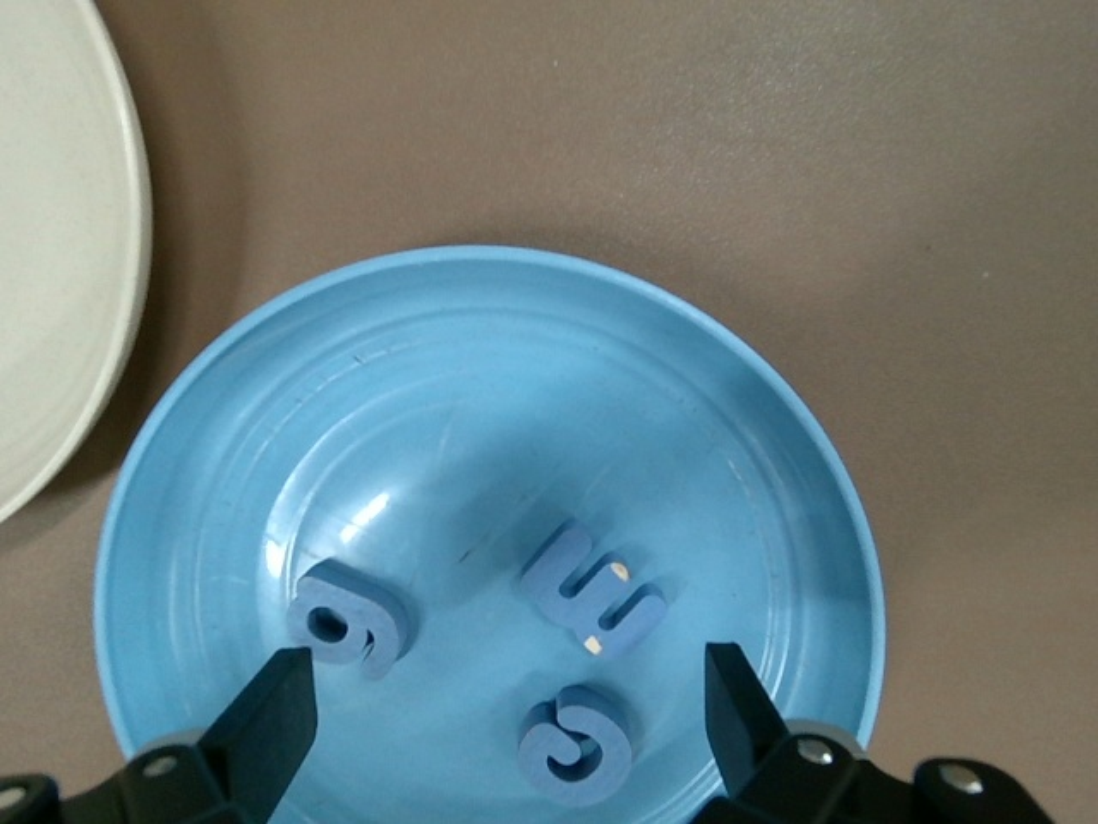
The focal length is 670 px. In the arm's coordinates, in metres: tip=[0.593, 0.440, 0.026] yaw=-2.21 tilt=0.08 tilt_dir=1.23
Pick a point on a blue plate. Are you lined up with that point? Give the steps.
Blue plate: at (421, 411)
Going straight down, the gripper lands at: (520, 614)
Error right in the picture ~ -0.026 m
Error up in the picture ~ 0.058 m
Picture right, in the arm's axes = (cos(yaw), sin(yaw)) = (cos(-2.21), sin(-2.21)) = (-0.597, -0.803)
Picture up, in the arm's axes = (-sin(yaw), cos(yaw)) = (0.803, -0.597)
Move = error right * picture right + error up * picture up = -0.026 * (-0.597, -0.803) + 0.058 * (0.803, -0.597) = (0.062, -0.014) m
Goal = tip + move = (0.593, 0.440) + (0.062, -0.014) = (0.655, 0.426) m
Distance to move = sqrt(0.062**2 + (-0.014)**2) = 0.064 m
Lined up (within 0.02 m)? 0.064 >= 0.02, so no
